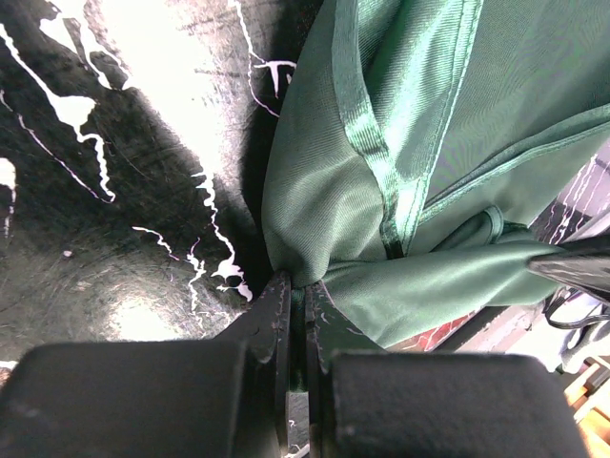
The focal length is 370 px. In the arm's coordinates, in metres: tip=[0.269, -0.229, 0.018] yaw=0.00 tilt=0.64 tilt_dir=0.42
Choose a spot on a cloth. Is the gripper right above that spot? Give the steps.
Cloth: at (439, 119)
Going straight down, the gripper lands at: (291, 269)
Error right in the picture ≈ 0.060 m
Error up in the picture ≈ 0.056 m
Picture right, in the arm's axes = (cos(yaw), sin(yaw)) = (cos(0.00), sin(0.00)) = (1.000, 0.000)
Picture up, in the arm's axes = (-sin(yaw), cos(yaw)) = (0.000, 1.000)
Move = error right * picture right + error up * picture up = 0.060 * (1.000, 0.000) + 0.056 * (0.000, 1.000) = (0.060, 0.056) m
Goal = tip + move = (0.269, -0.229) + (0.060, 0.056) = (0.329, -0.173) m
Length of the move = sqrt(0.060^2 + 0.056^2) = 0.082 m
Lined up (within 0.02 m)? 0.082 >= 0.02, so no
